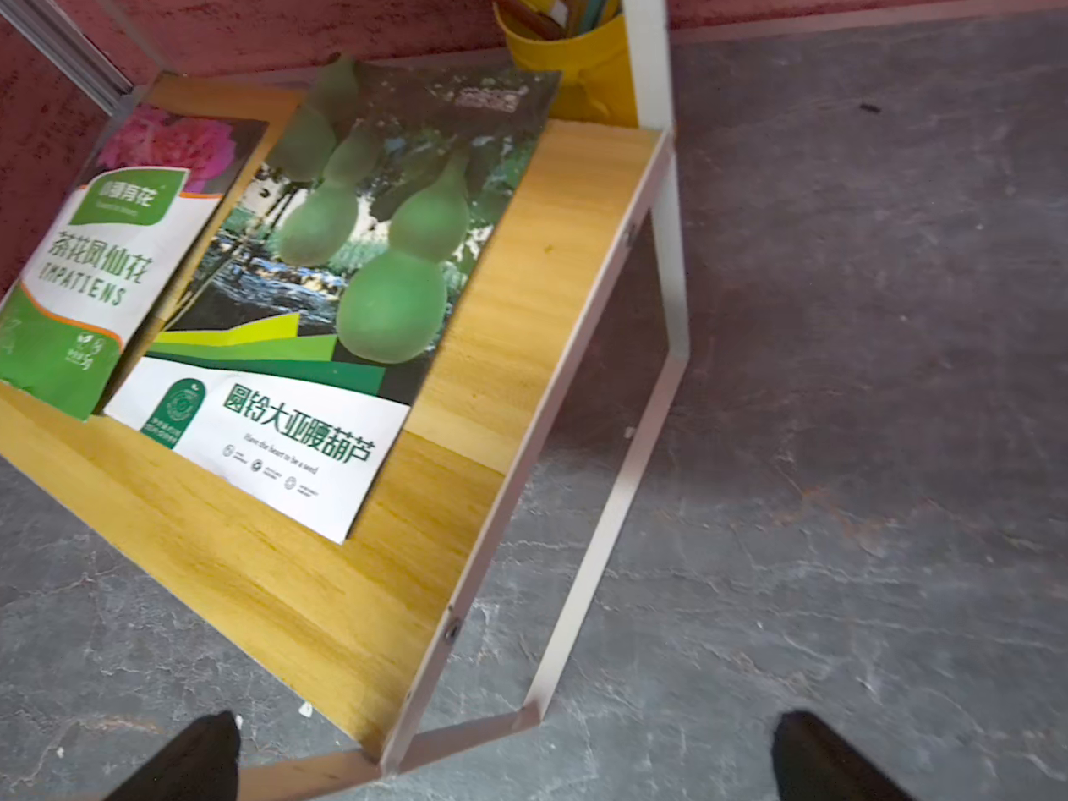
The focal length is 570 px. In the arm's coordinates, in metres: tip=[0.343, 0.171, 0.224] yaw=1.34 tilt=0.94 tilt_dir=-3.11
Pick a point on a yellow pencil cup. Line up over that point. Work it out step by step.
Yellow pencil cup: at (592, 57)
Spot straight below the gripper: (647, 724)
Error right in the image ≈ 0.016 m (measured in the arm's xy plane; from this camera angle, the point appears left of the landing spot)
Error up in the image ≈ 0.289 m
Image right, in the arm's axes = (cos(yaw), sin(yaw)) = (cos(1.34), sin(1.34)) = (0.229, 0.973)
Image up, in the arm's axes = (-sin(yaw), cos(yaw)) = (-0.973, 0.229)
Move = error right * image right + error up * image up = 0.016 * (0.229, 0.973) + 0.289 * (-0.973, 0.229) = (-0.278, 0.082) m
New position = tip + move = (0.343, 0.171) + (-0.278, 0.082) = (0.065, 0.253) m
Length of the move = sqrt((-0.278)^2 + 0.082^2) = 0.290 m
Lined up before moving (within 0.02 m)? 0.290 >= 0.02, so no
